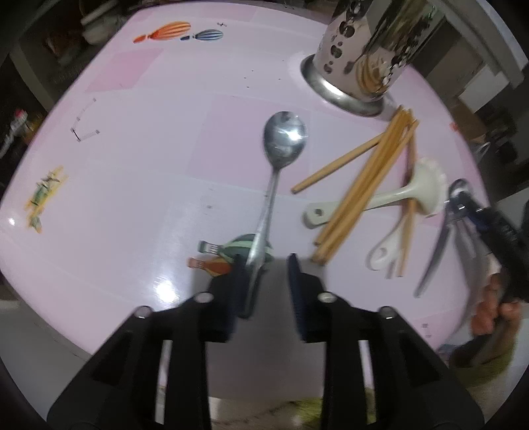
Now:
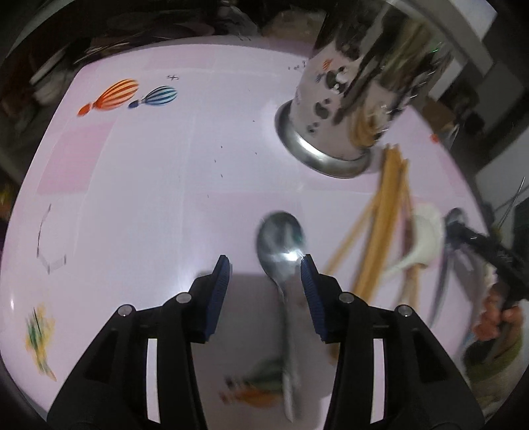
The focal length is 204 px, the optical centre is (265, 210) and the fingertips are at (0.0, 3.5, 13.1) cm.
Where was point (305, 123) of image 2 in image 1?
[323, 63]
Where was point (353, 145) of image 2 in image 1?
[360, 87]
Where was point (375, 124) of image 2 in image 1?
[378, 75]
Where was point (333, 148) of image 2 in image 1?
[344, 85]
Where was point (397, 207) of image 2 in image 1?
[399, 148]
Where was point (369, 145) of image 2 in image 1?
[375, 92]
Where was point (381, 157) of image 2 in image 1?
[393, 113]
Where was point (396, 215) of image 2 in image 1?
[398, 155]
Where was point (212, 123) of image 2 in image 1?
[248, 57]
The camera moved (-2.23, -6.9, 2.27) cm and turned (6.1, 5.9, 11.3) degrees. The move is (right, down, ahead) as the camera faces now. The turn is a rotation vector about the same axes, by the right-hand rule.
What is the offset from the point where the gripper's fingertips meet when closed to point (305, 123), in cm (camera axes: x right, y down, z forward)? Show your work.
Same point in image 1: (323, 63)
Lens distortion: too large to triangulate
Depth by eye ≈ 17.5 cm
Right of the camera ≈ 3.6 cm
Down from the camera ≈ -8.0 cm
Offset = (right, down, depth) - fingertips = (3.6, -8.0, 17.5) - (0.0, 3.5, 13.1) = (3.6, -11.5, 4.4) cm
Between the fingers? no
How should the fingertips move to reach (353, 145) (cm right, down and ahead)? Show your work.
Same point in image 1: (360, 87)
Lens distortion: too large to triangulate
Depth by eye ≈ 16.8 cm
Right of the camera ≈ 8.1 cm
Down from the camera ≈ -5.9 cm
Offset = (right, down, depth) - fingertips = (8.1, -5.9, 16.8) - (0.0, 3.5, 13.1) = (8.1, -9.4, 3.7) cm
Between the fingers? no
